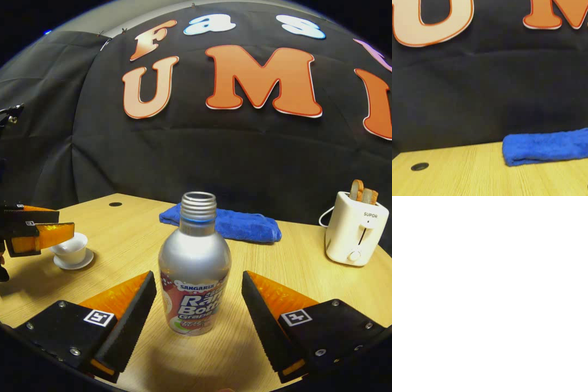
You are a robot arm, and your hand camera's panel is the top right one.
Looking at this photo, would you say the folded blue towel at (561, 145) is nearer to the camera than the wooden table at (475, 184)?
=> nope
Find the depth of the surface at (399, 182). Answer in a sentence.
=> Along the camera's viewing axis, the surface at (399, 182) is 37.5 centimeters out.
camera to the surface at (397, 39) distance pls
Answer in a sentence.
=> The scene depth at the surface at (397, 39) is 50.9 centimeters.
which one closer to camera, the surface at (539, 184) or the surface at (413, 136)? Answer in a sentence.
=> Out of the surface at (539, 184) and the surface at (413, 136), closest to the camera is the surface at (539, 184).
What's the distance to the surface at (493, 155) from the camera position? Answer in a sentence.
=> The photo places the surface at (493, 155) at a depth of 50.2 centimeters.
